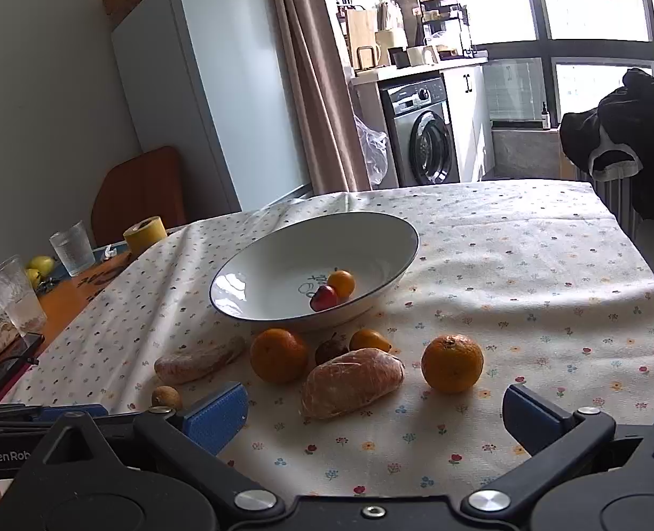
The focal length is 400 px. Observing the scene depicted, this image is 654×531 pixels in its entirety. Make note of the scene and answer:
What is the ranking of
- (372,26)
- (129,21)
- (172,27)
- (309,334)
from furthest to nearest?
(372,26)
(129,21)
(172,27)
(309,334)

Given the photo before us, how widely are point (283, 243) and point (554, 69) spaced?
8.680 feet

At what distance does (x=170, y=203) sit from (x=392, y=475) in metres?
1.17

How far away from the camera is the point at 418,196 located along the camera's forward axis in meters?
0.57

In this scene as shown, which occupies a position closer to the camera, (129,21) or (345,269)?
(345,269)

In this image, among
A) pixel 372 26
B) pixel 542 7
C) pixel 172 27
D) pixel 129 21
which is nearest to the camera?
pixel 172 27

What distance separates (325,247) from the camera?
0.45 metres

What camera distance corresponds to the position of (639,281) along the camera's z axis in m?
0.26

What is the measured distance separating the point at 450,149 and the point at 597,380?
2101mm

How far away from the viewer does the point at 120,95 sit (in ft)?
4.30

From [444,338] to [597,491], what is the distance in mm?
191

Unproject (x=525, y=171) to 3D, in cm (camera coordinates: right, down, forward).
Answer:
(139.3, -69.3, 254.2)

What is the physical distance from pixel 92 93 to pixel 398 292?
1.47m

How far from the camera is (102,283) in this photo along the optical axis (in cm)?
62.8

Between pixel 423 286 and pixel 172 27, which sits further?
pixel 172 27

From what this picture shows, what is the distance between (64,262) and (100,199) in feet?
2.26

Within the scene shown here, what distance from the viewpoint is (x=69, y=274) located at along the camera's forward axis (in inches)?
29.93

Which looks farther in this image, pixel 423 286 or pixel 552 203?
pixel 552 203

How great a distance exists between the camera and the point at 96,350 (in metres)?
0.41

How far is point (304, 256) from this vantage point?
0.45 meters

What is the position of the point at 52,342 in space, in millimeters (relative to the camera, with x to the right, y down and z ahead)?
(-396, 100, 461)

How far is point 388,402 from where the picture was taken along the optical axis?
245mm

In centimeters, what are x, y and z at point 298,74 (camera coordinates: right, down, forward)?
(-11.2, -66.2, 126.8)
